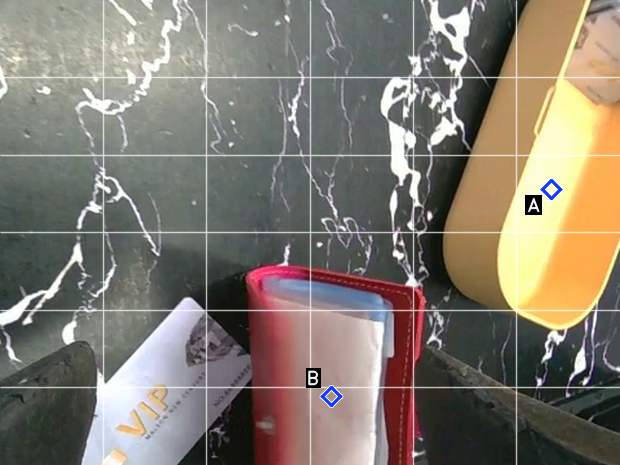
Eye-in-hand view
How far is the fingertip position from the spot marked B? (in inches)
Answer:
About 3.0 inches
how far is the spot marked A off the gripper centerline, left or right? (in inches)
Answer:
Right 7.0 inches
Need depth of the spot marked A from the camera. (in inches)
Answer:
About 13.3 inches
